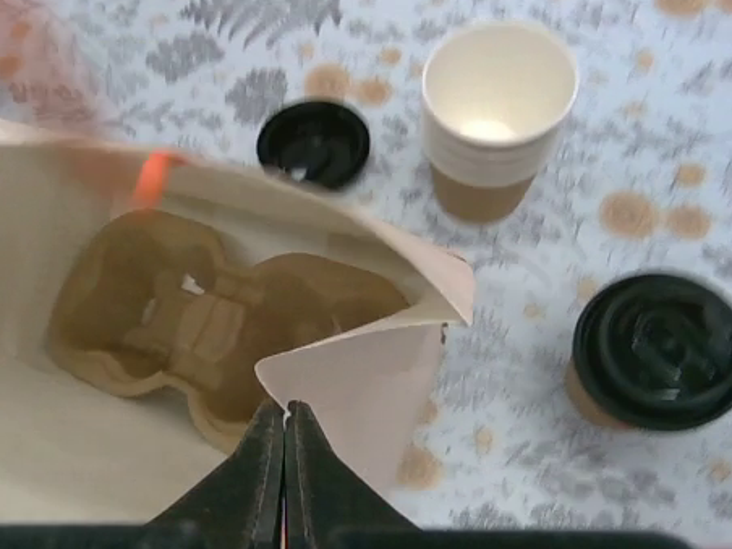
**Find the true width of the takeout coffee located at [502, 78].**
7.6 centimeters

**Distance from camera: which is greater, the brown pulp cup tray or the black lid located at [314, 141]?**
the black lid

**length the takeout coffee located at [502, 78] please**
12.8 centimeters

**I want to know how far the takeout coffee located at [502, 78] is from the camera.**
37.1 centimeters

